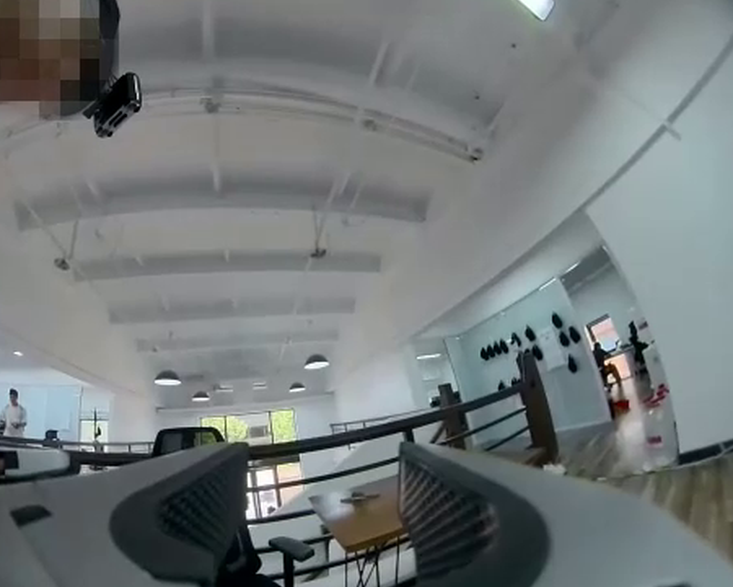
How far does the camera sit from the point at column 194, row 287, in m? ~3.727 metres
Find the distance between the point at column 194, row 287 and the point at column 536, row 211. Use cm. ~496.0 centimetres
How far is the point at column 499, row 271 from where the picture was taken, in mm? ~2555 millimetres
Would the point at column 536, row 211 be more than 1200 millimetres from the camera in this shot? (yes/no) yes
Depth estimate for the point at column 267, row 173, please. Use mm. ~2518 millimetres
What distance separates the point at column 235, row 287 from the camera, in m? ~4.087 metres
